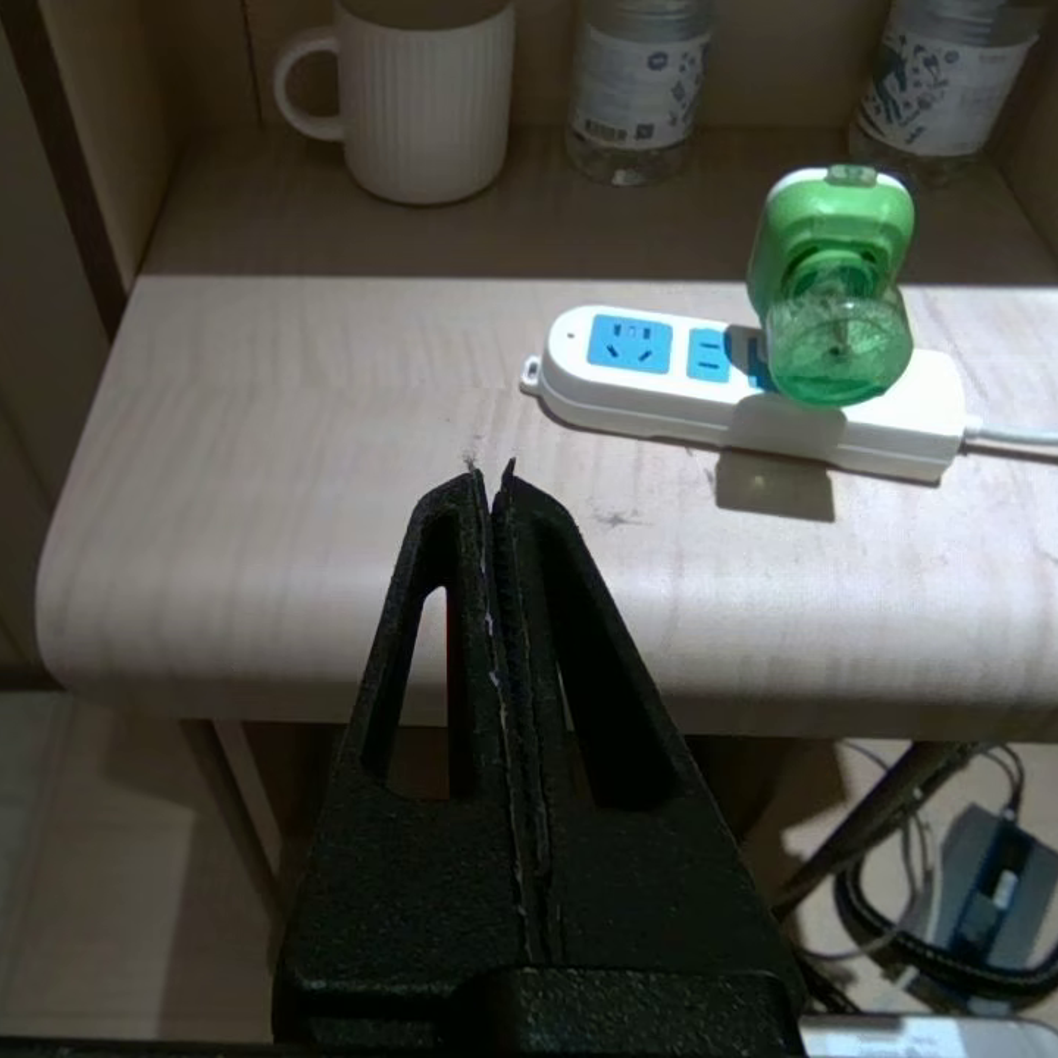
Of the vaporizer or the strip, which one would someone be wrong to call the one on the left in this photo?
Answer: the vaporizer
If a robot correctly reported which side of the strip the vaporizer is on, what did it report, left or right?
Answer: right
